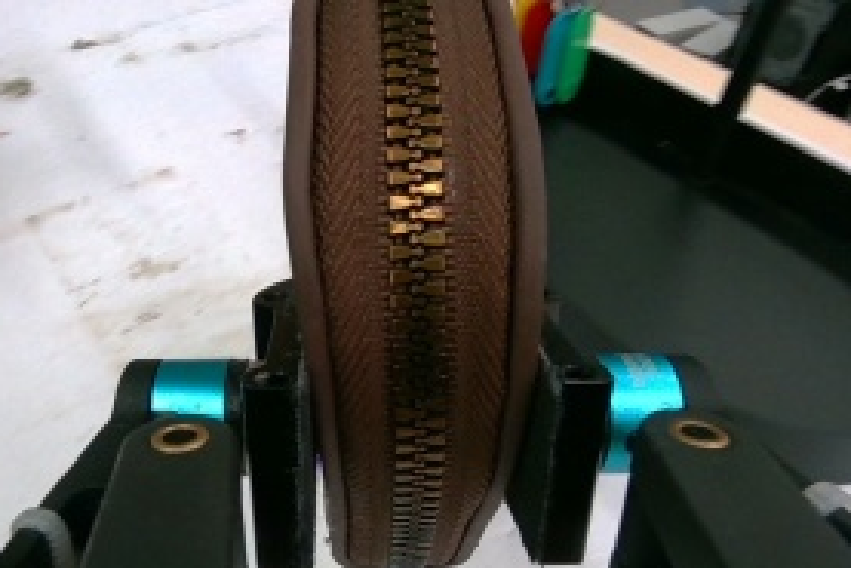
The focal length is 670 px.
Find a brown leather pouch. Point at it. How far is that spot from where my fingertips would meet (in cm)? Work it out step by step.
Where the fingertips would meet: pixel (399, 406), depth: about 11.2 cm
Brown leather pouch: pixel (413, 155), depth: about 7.8 cm
Ahead = object depth - fingertip depth = 7.8 - 11.2 = -3.4 cm
Right of the fingertips: about -0.1 cm
Down from the fingertips: about -3.1 cm
Distance = sqrt(ahead^2 + right^2 + down^2) = sqrt((-3.4)^2 + (-0.1)^2 + (-3.1)^2) = 4.6 cm
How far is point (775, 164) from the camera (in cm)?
30.0
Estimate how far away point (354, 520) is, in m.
0.096
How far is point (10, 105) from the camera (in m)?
0.397
